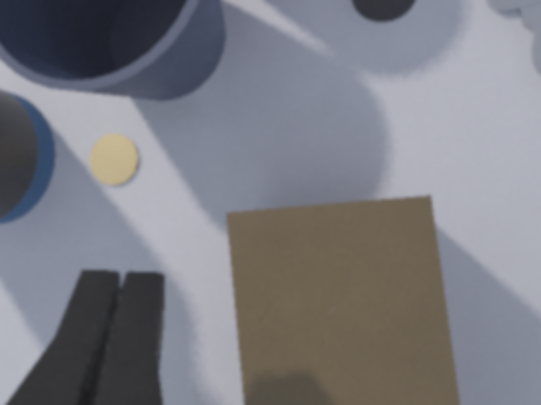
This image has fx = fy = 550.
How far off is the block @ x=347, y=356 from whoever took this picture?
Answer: about 15.4 cm
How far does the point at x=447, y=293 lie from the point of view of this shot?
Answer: about 21.1 cm
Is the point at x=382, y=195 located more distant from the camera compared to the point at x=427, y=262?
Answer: yep
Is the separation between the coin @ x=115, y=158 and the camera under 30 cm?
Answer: yep
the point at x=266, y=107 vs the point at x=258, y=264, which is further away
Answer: the point at x=266, y=107
